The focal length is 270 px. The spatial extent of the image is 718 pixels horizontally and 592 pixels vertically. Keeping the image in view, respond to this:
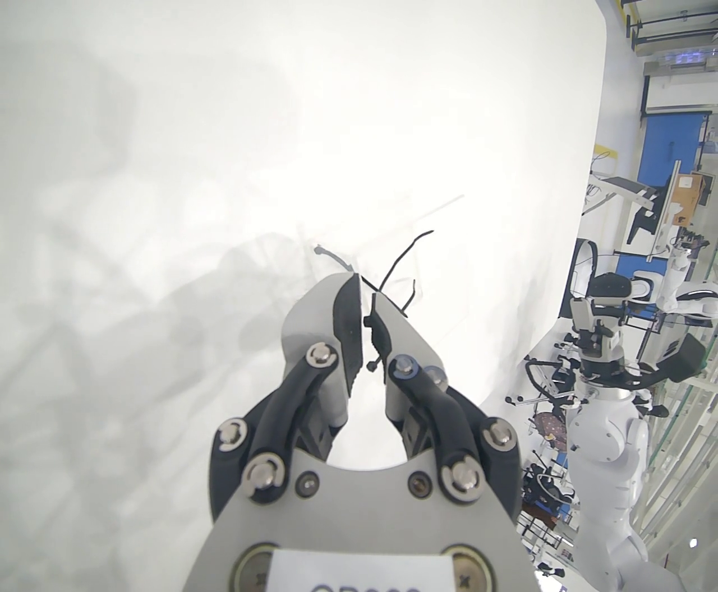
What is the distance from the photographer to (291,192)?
0.449ft

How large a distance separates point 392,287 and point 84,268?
16.9 cm

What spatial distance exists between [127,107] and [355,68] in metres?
0.110

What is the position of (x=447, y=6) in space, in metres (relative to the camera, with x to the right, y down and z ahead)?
(0.055, -0.198, 0.168)

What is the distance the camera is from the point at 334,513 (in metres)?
0.054

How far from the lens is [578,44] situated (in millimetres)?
324

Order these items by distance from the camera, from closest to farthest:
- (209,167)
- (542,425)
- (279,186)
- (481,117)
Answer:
(209,167)
(279,186)
(481,117)
(542,425)

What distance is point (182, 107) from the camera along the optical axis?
0.099 meters

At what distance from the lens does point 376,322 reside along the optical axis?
0.361 ft

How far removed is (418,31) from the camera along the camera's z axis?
159 millimetres

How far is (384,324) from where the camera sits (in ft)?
0.355

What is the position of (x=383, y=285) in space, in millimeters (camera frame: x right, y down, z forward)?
(13, -8, 199)

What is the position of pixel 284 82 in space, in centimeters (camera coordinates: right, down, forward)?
(-3.8, -9.9, 12.0)

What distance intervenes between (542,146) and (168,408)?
17.44 inches

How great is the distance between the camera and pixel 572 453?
0.434 meters

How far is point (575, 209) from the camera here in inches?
19.26

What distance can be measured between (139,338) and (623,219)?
5.533 meters

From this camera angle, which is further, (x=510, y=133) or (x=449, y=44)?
(x=510, y=133)

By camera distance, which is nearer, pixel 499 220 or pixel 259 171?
pixel 259 171

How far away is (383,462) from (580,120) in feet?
1.844

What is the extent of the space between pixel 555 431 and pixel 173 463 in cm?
334.2

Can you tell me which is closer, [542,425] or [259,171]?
[259,171]

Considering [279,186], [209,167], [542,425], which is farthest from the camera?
[542,425]
